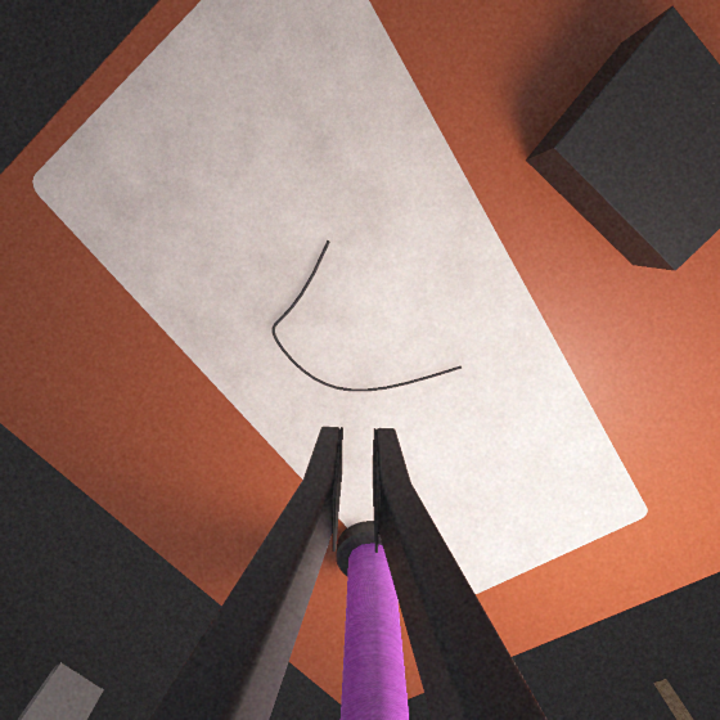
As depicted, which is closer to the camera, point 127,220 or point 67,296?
point 127,220

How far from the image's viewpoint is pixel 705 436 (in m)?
0.402

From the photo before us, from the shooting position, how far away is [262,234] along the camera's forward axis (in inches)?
13.05

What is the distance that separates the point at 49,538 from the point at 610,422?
1.741 m

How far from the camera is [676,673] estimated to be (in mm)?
1493

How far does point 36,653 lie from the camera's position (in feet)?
4.894

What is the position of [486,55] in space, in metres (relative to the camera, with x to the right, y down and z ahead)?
(0.102, -0.244, 0.283)

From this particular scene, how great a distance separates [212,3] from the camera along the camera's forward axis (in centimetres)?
27.3

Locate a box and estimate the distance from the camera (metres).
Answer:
[644, 145], 0.259 metres

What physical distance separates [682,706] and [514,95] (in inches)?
90.01

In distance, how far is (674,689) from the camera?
5.029 ft

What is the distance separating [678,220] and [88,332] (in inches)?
21.47

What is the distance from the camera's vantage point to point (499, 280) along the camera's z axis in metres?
0.344

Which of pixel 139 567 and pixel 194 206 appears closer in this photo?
pixel 194 206

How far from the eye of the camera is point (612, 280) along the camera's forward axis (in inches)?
13.51

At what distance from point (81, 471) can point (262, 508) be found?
0.728 ft

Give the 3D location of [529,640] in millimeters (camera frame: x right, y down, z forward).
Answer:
(252, 418, 526)

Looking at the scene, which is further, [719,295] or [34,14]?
[34,14]
